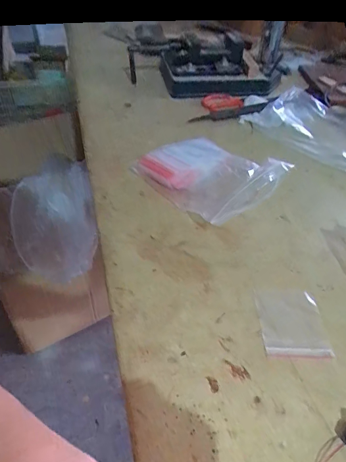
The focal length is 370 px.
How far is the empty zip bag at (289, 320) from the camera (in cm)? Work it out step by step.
Edge pixels: (254, 293), (333, 356)
True size ≈ 10.0 cm
Apparent size = √((333 − 254)² + (356 − 293)²) = 101 px
Distance = focal length × true size ÷ apparent size = 370 × 10.0 ÷ 101 = 36.6 cm
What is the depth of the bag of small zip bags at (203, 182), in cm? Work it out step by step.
Edge pixels: (138, 160), (268, 197)
True size ≈ 18.7 cm
Apparent size = √((268 − 138)² + (197 − 160)²) = 135 px
Distance = focal length × true size ÷ apparent size = 370 × 18.7 ÷ 135 = 51.3 cm
